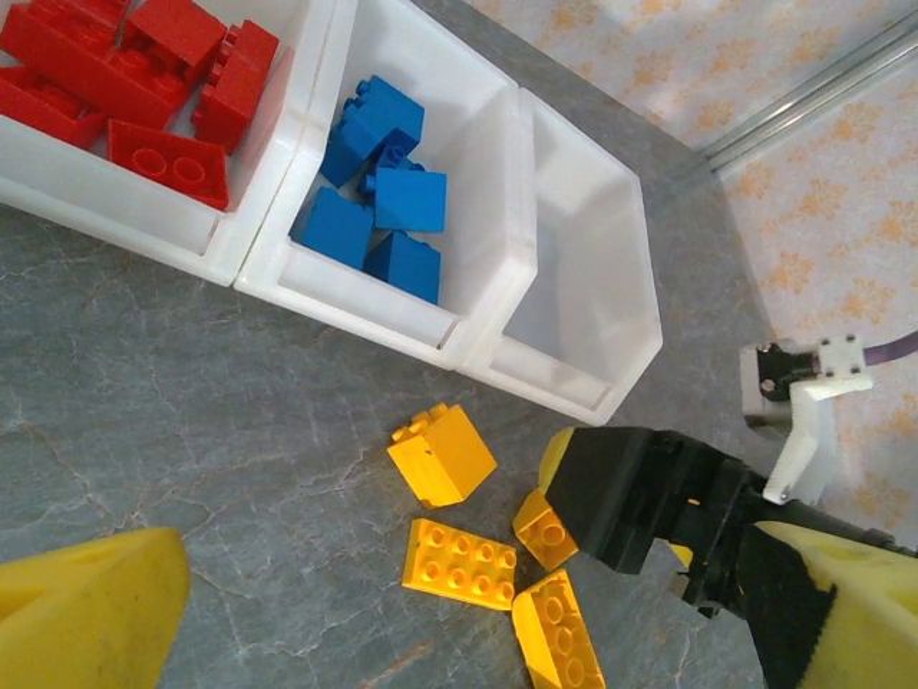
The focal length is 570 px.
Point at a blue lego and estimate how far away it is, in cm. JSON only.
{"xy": [403, 261], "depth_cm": 29.8}
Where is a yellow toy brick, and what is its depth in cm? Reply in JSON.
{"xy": [451, 563], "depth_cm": 28.0}
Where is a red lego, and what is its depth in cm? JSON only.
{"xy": [190, 165], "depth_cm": 25.3}
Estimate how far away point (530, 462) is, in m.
0.352
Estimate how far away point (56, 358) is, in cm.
21.6
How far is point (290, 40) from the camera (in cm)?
27.5
